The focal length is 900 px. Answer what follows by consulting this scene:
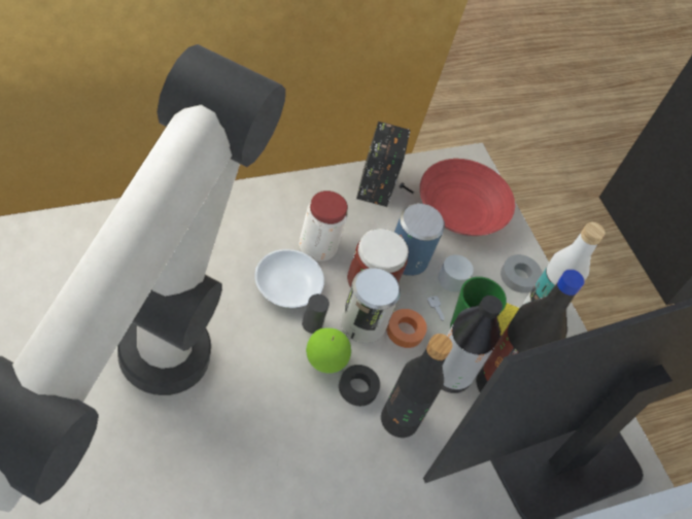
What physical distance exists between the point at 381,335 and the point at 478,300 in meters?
0.169

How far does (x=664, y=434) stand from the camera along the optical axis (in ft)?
7.619

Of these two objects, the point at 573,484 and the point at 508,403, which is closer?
the point at 508,403

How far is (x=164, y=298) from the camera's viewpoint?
116.8cm

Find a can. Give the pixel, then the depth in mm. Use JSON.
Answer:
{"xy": [419, 235], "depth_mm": 1435}

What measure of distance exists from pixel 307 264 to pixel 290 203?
0.460 feet

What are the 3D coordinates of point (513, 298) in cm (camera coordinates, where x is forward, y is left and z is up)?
(153.7, -28.3, -6.5)

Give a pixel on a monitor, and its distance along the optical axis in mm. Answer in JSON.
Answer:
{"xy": [597, 399], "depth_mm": 1187}

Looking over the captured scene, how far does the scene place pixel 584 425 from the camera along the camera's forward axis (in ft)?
4.116

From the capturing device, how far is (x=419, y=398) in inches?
48.86

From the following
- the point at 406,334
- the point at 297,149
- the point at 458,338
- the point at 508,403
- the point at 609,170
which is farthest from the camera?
the point at 609,170

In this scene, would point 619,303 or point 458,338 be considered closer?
point 458,338

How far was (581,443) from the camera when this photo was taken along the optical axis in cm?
127.1

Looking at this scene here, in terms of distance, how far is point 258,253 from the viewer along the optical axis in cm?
149.1

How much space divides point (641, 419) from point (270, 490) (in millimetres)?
1377

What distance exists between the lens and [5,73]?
147.6 centimetres

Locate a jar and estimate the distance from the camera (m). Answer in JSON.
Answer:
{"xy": [323, 226], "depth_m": 1.424}

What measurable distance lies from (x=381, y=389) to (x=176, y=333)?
36.5 cm

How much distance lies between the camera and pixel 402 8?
1.675 meters

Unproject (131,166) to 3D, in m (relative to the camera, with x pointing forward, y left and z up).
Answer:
(1.771, 0.426, 0.185)
